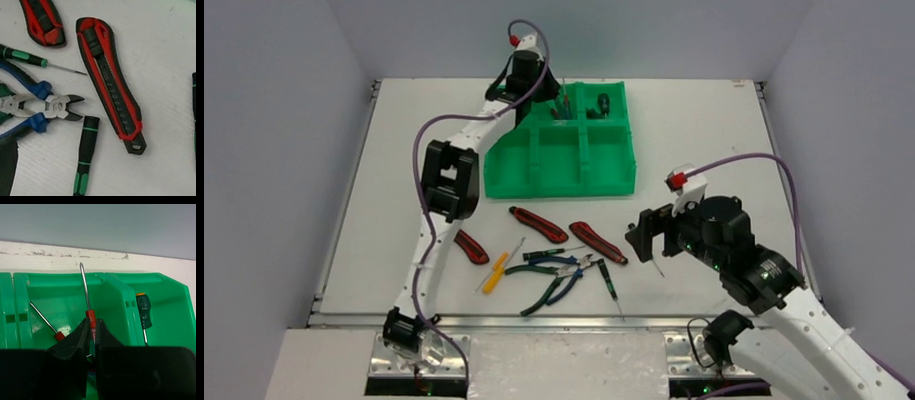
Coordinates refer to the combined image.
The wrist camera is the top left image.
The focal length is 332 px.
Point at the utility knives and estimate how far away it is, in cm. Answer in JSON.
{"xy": [110, 82], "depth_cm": 33.8}
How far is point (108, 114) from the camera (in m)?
0.33
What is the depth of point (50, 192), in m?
0.34
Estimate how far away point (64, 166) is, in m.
0.34
